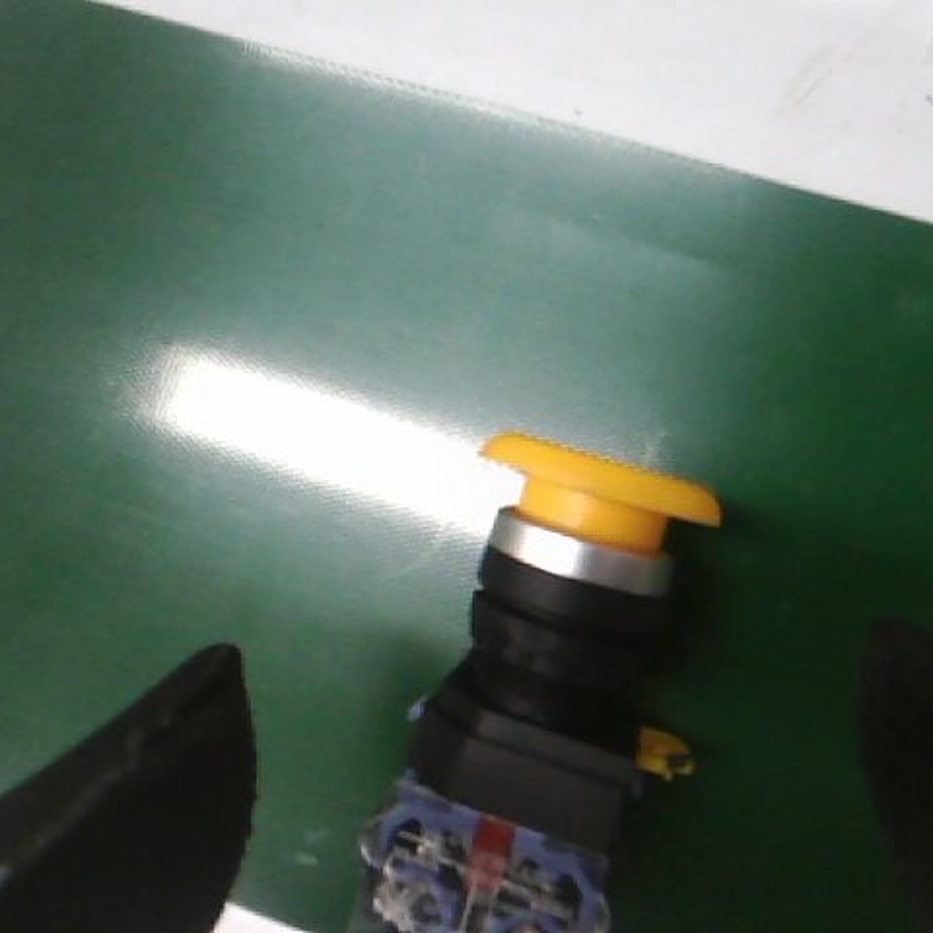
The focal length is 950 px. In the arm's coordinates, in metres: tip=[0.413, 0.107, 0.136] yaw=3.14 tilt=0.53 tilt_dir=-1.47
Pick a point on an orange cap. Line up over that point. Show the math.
Orange cap: at (601, 488)
Where the gripper would land: (578, 690)
Offset right in the image ~ 0.005 m
Offset up in the image ~ 0.029 m
Image right, in the arm's axes = (cos(yaw), sin(yaw)) = (cos(3.14), sin(3.14)) = (-1.000, 0.002)
Image up, in the arm's axes = (-sin(yaw), cos(yaw)) = (-0.002, -1.000)
Move = offset right * image right + offset up * image up = 0.005 * (-1.000, 0.002) + 0.029 * (-0.002, -1.000) = (-0.005, -0.029) m
Target = tip + move = (0.413, 0.107) + (-0.005, -0.029) = (0.408, 0.078) m
Length of the move = sqrt((-0.005)**2 + (-0.029)**2) = 0.029 m
Lined up already (within 0.02 m)? 0.029 >= 0.02, so no
